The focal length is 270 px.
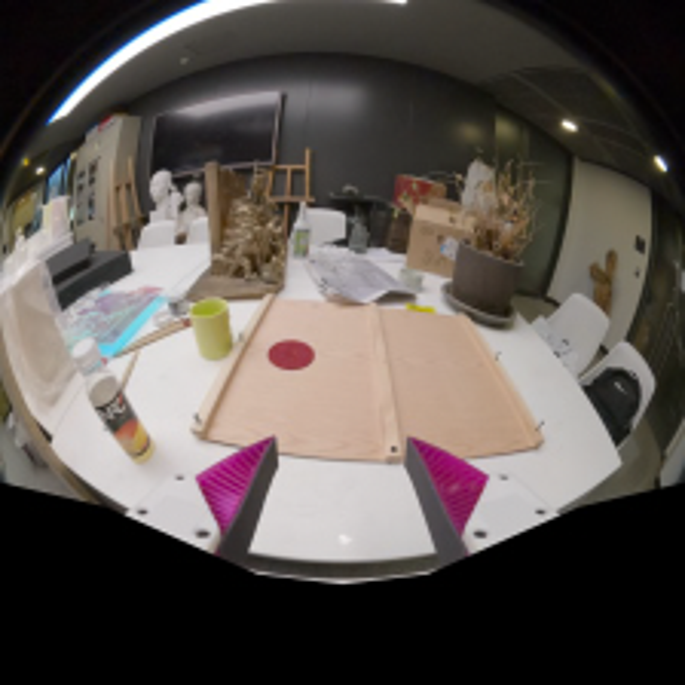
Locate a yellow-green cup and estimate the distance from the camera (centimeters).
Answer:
(212, 325), 43.5 centimeters

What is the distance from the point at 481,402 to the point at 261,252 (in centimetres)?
68.6

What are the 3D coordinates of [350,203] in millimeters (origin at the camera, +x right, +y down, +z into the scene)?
(56, -1312, 2312)

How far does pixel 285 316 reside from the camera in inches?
24.52

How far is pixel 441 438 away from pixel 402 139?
2738mm

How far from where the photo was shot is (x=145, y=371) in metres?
0.413

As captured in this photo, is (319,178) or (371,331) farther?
(319,178)

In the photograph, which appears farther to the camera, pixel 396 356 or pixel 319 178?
pixel 319 178

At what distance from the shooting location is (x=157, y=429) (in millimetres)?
318

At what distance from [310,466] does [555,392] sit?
0.562 meters

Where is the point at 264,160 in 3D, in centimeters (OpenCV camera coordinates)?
(-75.4, -170.8, 201.8)

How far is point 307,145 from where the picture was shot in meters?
2.032

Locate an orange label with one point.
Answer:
[117, 417]

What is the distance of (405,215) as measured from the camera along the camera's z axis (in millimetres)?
2108

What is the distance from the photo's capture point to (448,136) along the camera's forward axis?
6.480ft

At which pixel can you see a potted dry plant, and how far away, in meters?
(490, 246), 0.684 meters

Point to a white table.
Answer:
(582,429)

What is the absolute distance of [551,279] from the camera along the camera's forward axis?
310.1 centimetres

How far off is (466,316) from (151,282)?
1052mm

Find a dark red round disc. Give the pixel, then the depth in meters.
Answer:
(295, 356), 0.502 meters

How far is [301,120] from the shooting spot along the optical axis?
1.875 m

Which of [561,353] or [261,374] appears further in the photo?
[561,353]
